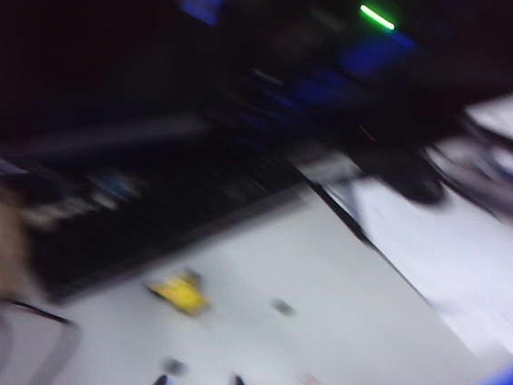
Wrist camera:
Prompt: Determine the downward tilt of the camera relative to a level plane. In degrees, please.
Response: 30

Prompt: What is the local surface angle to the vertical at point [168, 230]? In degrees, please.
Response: 84

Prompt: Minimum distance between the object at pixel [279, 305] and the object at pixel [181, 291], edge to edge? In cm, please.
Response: 8.1

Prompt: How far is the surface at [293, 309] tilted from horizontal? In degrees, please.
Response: 0

